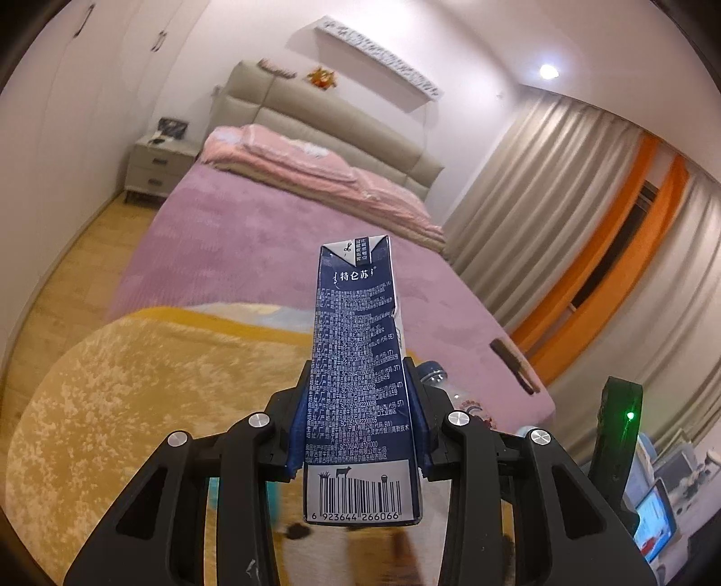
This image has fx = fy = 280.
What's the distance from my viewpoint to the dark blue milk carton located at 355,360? 10.4 cm, roughly.
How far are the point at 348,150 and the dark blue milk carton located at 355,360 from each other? approx 203.9 cm
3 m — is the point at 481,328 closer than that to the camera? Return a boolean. True
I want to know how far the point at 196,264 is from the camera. The camera is 58.3 cm from the point at 196,264.
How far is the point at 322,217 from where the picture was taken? I'd say 127.5 cm.
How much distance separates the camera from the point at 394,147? Looks like 195.1 cm.
